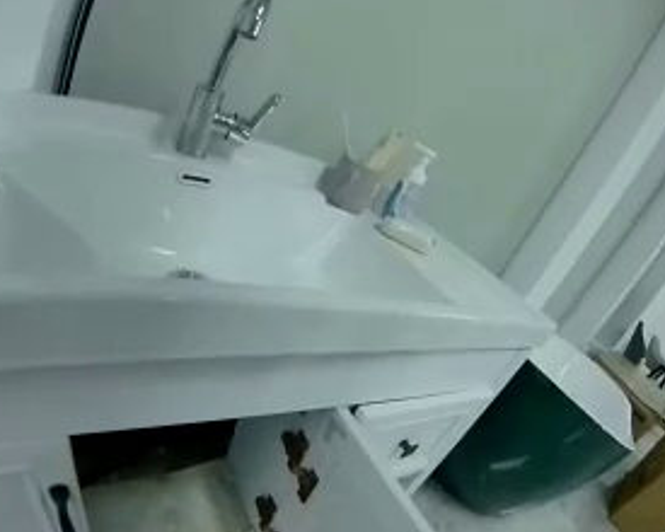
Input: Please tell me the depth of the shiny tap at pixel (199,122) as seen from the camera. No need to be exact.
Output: 23 inches
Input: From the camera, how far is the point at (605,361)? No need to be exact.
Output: 63 inches
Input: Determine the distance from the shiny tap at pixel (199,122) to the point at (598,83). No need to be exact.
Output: 54 inches
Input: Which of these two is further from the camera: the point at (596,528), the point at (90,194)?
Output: the point at (596,528)
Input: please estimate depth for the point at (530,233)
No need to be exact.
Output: 56 inches
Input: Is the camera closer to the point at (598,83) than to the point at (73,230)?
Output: no
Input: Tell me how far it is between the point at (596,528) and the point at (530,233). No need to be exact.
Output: 55 inches
